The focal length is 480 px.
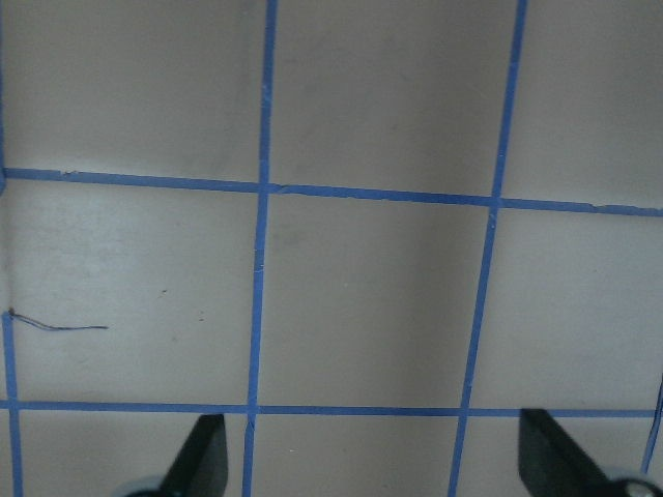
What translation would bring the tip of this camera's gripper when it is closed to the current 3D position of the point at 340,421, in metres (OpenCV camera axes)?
(-0.004, 0.136, 0.377)

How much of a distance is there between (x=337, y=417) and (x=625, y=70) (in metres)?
0.470

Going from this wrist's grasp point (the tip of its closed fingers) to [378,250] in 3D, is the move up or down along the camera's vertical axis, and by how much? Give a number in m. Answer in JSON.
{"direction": "up", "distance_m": 0.056}

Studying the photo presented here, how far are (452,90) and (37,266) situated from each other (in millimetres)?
442

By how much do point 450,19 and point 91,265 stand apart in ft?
1.386

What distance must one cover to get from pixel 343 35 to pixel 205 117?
0.495ft

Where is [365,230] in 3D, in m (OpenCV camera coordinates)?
(0.032, -0.019, 0.494)

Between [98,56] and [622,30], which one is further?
[622,30]

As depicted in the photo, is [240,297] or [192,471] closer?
[192,471]

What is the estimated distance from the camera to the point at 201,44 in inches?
17.44

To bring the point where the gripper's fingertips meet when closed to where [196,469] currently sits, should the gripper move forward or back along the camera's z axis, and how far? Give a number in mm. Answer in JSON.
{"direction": "back", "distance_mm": 46}

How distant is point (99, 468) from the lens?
20.63 inches

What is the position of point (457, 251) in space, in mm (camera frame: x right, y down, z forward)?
(130, 3, 507)

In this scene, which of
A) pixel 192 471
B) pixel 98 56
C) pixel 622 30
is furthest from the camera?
pixel 622 30

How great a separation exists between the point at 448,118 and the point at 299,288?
0.227 m

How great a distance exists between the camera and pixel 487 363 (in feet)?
1.764

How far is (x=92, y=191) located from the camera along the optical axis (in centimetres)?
46.2

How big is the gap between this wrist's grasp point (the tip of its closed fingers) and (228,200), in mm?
352

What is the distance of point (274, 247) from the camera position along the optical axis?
0.489 m

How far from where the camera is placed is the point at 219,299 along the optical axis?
496mm

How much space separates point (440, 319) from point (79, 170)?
394 millimetres

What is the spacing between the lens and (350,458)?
54.8cm

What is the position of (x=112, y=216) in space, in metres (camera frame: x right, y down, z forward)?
(-0.215, -0.031, 0.469)

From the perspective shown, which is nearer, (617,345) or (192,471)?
(192,471)

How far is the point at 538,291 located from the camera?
1.721 feet

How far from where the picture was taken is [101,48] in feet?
1.432

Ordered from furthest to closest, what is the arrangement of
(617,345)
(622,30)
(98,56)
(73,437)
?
1. (617,345)
2. (73,437)
3. (622,30)
4. (98,56)
